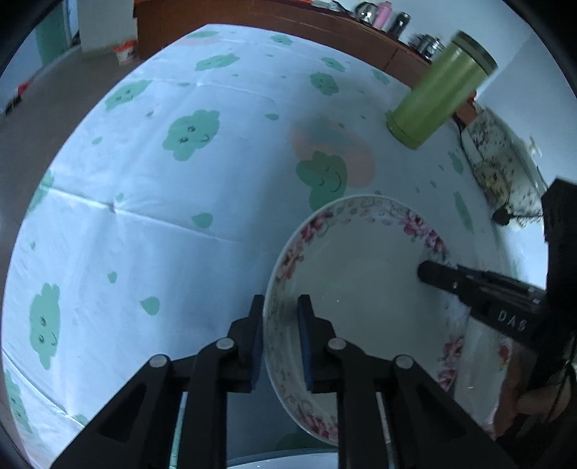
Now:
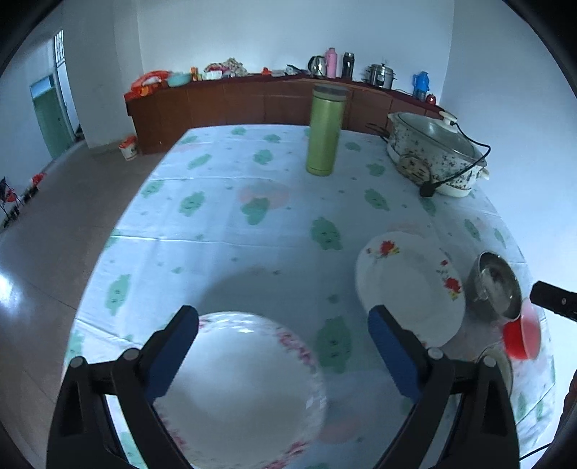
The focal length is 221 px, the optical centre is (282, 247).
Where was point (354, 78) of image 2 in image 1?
[401, 39]
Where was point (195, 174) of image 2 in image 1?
[207, 79]
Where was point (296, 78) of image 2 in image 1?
[338, 15]
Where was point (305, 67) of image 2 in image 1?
[351, 9]
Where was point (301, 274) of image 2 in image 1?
[392, 337]
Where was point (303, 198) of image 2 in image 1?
[393, 179]
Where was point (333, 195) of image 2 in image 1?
[426, 187]
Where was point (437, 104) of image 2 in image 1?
[474, 99]
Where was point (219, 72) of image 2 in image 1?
out of view
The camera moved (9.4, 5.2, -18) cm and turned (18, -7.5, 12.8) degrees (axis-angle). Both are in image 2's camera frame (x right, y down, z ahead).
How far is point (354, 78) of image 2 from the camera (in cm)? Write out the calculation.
Match in image 1: (401, 39)
Lens distortion: too large to triangulate
Estimated depth ≈ 169.2 cm
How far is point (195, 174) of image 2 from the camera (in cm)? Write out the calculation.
Match in image 1: (207, 79)
Lens distortion: too large to triangulate
Estimated depth ≈ 42.9 cm
